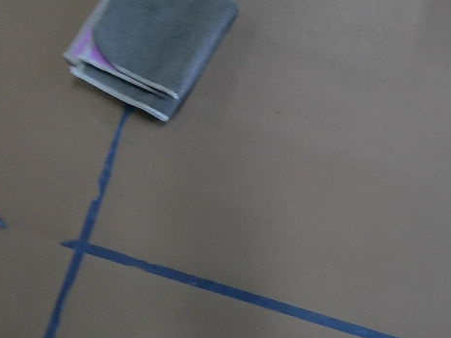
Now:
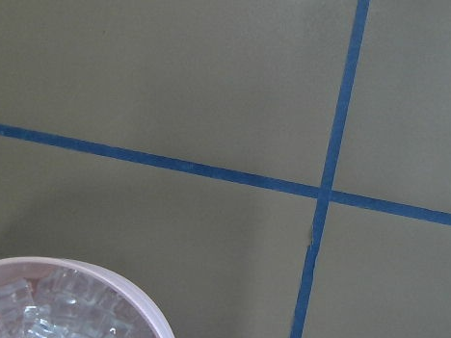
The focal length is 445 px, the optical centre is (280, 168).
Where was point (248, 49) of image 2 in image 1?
[425, 230]
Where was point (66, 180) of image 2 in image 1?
[249, 333]
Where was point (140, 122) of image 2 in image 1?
[322, 287]
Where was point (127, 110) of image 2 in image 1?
[312, 274]
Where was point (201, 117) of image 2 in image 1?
[378, 288]
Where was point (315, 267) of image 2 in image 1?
out of view
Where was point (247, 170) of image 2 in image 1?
out of view
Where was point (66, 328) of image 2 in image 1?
out of view
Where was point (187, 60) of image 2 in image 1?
[370, 234]
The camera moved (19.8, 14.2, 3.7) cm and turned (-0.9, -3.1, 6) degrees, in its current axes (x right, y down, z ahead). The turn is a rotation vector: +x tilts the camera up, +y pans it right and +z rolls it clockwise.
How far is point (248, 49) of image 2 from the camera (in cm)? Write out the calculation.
Same point in image 1: (425, 230)
Lens distortion: small
Without the rotation = (425, 230) rotated by (0.9, 3.1, -6) degrees = (457, 207)
Shift in x = 457 - 248 = 209 px
Pixels from centre = 457 - 280 = 177 px
Depth = (focal length * move right - pixels from centre * move ahead) / shift = (445 * 19.8 - 177 * 3.7) / 209 = (8811 - 654.9) / 209 = 8156.1 / 209 = 39.0 cm
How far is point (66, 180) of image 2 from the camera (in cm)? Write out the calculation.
Same point in image 1: (249, 333)
Lens distortion: small
Without the rotation = (249, 333) rotated by (0.9, 3.1, -6) degrees = (290, 326)
Shift in x = 290 - 66 = 224 px
Pixels from centre = 290 - 280 = 10 px
Depth = (focal length * move right - pixels from centre * move ahead) / shift = (445 * 19.8 - 10 * 3.7) / 224 = (8811 - 37) / 224 = 8774 / 224 = 39.2 cm
